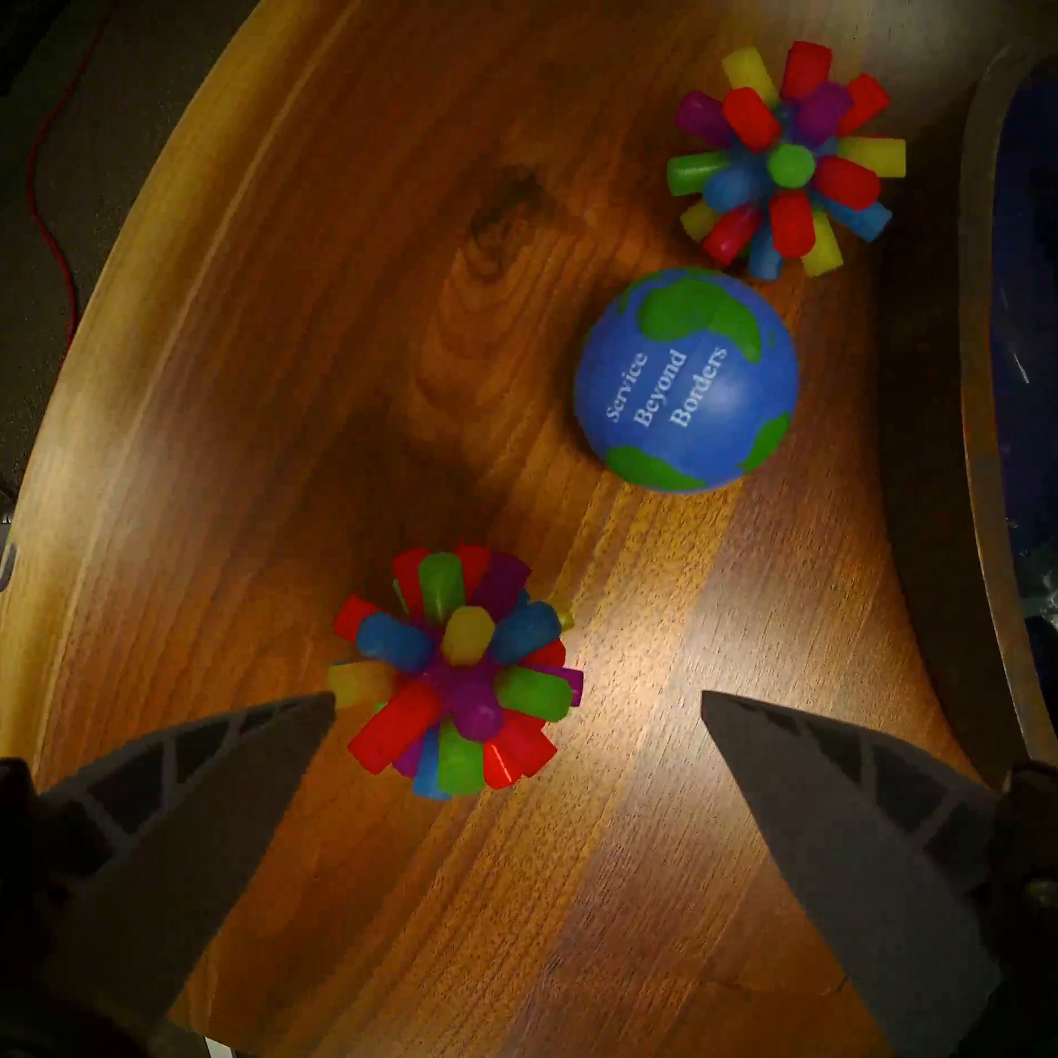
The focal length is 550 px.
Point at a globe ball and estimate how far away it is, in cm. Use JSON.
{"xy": [686, 383], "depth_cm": 13.2}
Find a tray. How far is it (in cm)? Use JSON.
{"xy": [974, 498], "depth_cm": 15.2}
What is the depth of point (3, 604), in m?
0.19
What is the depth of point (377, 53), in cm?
18.3
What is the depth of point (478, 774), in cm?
13.6
